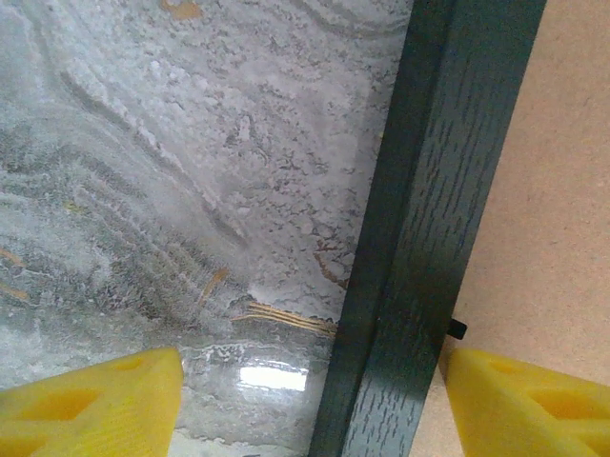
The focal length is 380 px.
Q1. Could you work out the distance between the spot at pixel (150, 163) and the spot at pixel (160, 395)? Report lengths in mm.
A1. ~55 mm

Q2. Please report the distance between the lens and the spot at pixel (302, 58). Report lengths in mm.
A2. ~92 mm

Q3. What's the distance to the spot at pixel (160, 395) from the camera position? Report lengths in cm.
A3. ~8 cm

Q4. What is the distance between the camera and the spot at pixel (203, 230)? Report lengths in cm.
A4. ~10 cm

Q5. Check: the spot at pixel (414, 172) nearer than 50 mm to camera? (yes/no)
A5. No

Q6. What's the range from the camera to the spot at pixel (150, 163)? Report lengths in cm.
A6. ~9 cm

